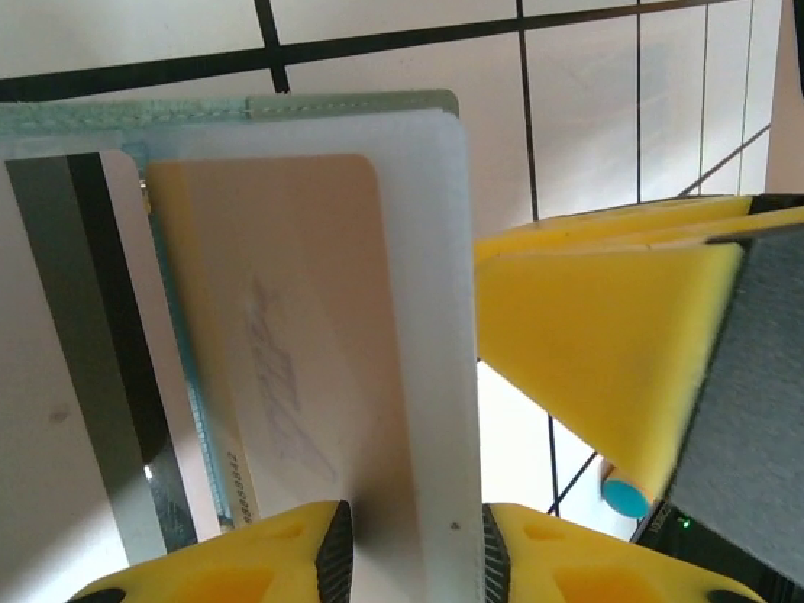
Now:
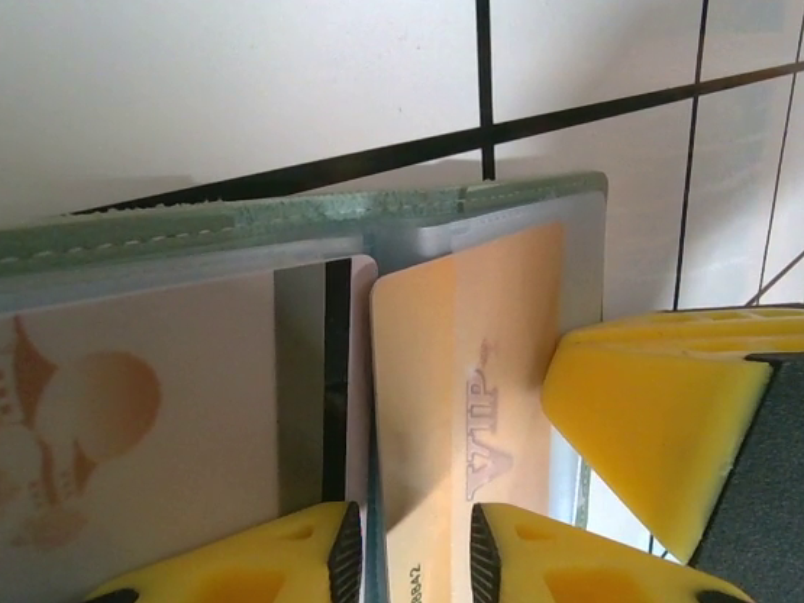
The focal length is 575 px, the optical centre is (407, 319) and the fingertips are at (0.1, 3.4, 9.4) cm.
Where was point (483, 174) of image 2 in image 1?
[275, 89]
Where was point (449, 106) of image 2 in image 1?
[228, 25]
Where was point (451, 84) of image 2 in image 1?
[228, 2]
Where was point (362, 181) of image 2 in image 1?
[127, 93]
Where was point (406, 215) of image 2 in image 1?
[180, 123]
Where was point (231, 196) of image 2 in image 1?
out of view
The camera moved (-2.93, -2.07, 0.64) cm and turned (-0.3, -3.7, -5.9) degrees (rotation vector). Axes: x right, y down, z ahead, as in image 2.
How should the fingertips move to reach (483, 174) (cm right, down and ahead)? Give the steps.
Same point in image 1: (275, 89)
Lens distortion: small
Without the rotation = (275, 89) rotated by (0.3, 3.7, 5.9) degrees = (337, 78)
Parallax in x = 337 - 483 = -146 px
Pixels from centre = 337 - 407 = -70 px
Depth = (focal length * move right - pixels from centre * move ahead) / parallax = (575 * (-2.93) - (-70) * 0.64) / (-146) = (-1684.75 - (-44.8)) / (-146) = -1639.95 / (-146) = 11.2 cm
Right of the camera = (x - centre x) * depth / focal length = (483 - 407) * 11.2 / 575 = 1.5 cm
Down from the camera = (y - centre y) * depth / focal length = (174 - 319) * 11.2 / 575 = -2.8 cm
From the fingertips = (right, down, depth) - fingertips = (1.5, -2.8, 11.2) - (0.1, 3.4, 9.4) = (1.4, -6.2, 1.8) cm
If I closed now, would that point be between the fingertips? no
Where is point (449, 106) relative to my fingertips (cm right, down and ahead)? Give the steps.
Same point in image 1: (228, 25)
Lens distortion: small
Without the rotation = (228, 25) rotated by (0.3, 3.7, 5.9) degrees = (298, 11)
Parallax in x = 298 - 449 = -151 px
Pixels from centre = 298 - 407 = -109 px
Depth = (focal length * move right - pixels from centre * move ahead) / parallax = (575 * (-2.93) - (-109) * 0.64) / (-151) = (-1684.75 - (-69.76)) / (-151) = -1614.99 / (-151) = 10.7 cm
Right of the camera = (x - centre x) * depth / focal length = (449 - 407) * 10.7 / 575 = 0.8 cm
Down from the camera = (y - centre y) * depth / focal length = (106 - 319) * 10.7 / 575 = -4.0 cm
From the fingertips = (right, down, depth) - fingertips = (0.8, -4.0, 10.7) - (0.1, 3.4, 9.4) = (0.7, -7.4, 1.3) cm
If I closed now, would that point be between the fingertips? no
